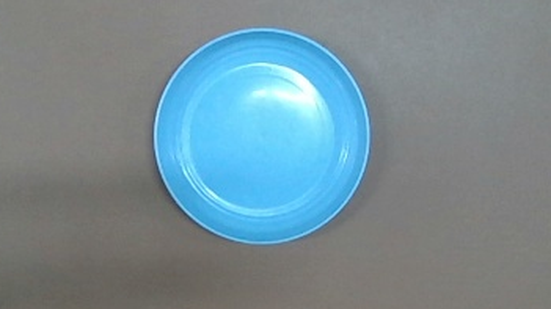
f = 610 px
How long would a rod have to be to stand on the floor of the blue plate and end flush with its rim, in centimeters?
2
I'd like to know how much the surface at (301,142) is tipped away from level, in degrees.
0
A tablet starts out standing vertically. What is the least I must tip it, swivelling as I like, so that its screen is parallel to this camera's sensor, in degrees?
85
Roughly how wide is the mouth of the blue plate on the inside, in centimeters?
19
